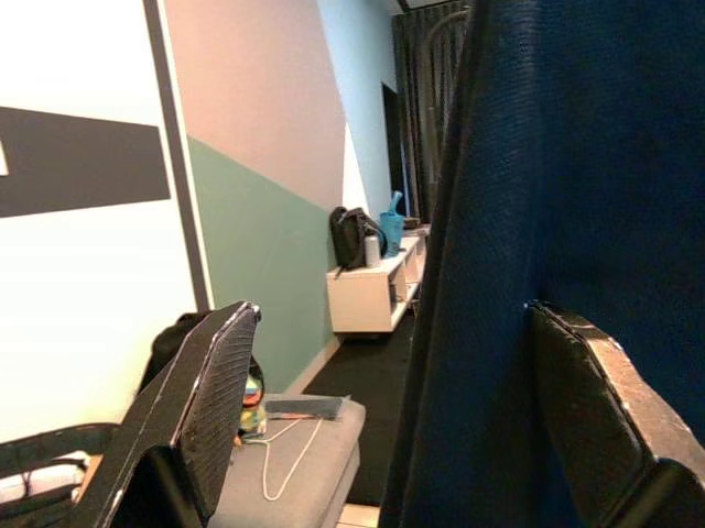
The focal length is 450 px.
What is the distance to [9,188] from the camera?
842mm

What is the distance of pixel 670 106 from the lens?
9.7cm

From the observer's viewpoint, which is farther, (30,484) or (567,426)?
(30,484)

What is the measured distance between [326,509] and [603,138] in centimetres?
94.4

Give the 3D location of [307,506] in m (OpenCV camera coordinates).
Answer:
(-0.095, 0.475, 0.869)

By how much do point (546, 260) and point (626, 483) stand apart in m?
0.05

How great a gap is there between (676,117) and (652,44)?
0.65 inches

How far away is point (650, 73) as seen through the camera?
0.317 ft

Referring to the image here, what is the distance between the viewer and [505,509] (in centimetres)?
9.9

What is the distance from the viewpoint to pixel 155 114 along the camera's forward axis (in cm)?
103.6

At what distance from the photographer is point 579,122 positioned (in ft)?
0.34

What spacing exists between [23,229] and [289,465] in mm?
707

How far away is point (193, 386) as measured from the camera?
77 millimetres

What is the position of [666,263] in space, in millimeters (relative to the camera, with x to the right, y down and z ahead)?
(73, 0, 105)

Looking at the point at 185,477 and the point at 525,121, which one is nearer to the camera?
the point at 185,477

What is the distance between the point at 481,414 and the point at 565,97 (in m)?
0.07

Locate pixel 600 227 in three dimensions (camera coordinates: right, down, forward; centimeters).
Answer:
(5.9, -0.9, 10.7)

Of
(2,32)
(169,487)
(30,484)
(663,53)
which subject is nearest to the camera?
(169,487)

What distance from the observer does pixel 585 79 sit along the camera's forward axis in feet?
0.33

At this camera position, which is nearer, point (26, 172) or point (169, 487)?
point (169, 487)

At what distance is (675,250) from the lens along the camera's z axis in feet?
0.34

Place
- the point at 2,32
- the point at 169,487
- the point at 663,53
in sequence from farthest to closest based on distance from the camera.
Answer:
the point at 2,32, the point at 663,53, the point at 169,487
